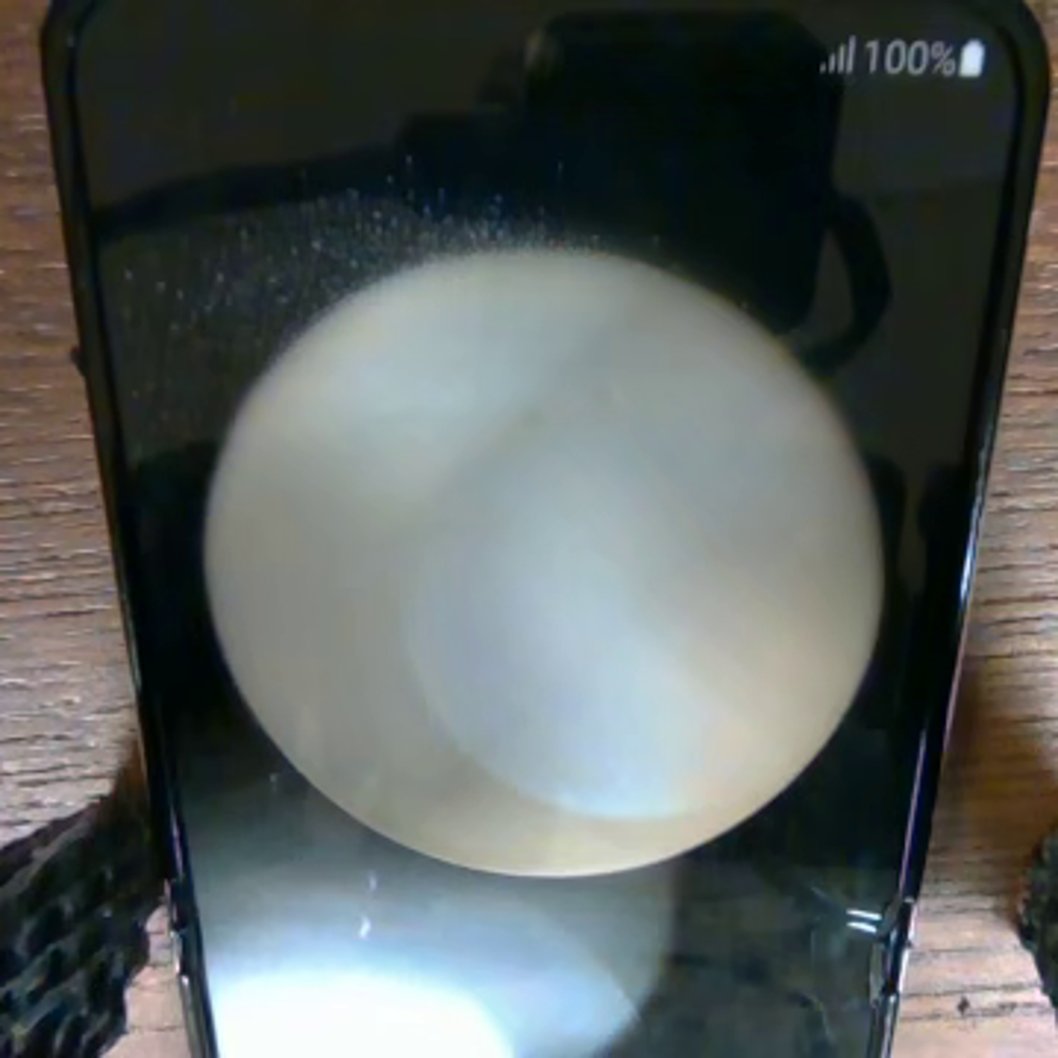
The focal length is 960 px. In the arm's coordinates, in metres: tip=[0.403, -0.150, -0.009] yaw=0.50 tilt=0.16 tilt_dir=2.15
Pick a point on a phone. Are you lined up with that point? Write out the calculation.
Phone: at (783, 148)
Spot straight below the gripper: (603, 868)
Gap right in the picture ≈ 0.014 m
Gap up in the picture ≈ 0.067 m
Picture right, in the arm's axes = (cos(yaw), sin(yaw)) = (cos(0.50), sin(0.50)) = (0.878, 0.479)
Picture up, in the arm's axes = (-sin(yaw), cos(yaw)) = (-0.479, 0.878)
Move = gap right · picture right + gap up · picture up = 0.014 · (0.878, 0.479) + 0.067 · (-0.479, 0.878) = (-0.020, 0.066) m
Goal = tip + move = (0.403, -0.150) + (-0.020, 0.066) = (0.383, -0.084) m
Distance to move = √((-0.020)² + 0.066²) = 0.069 m
Lined up (within 0.02 m)? 0.069 ≥ 0.02, so no
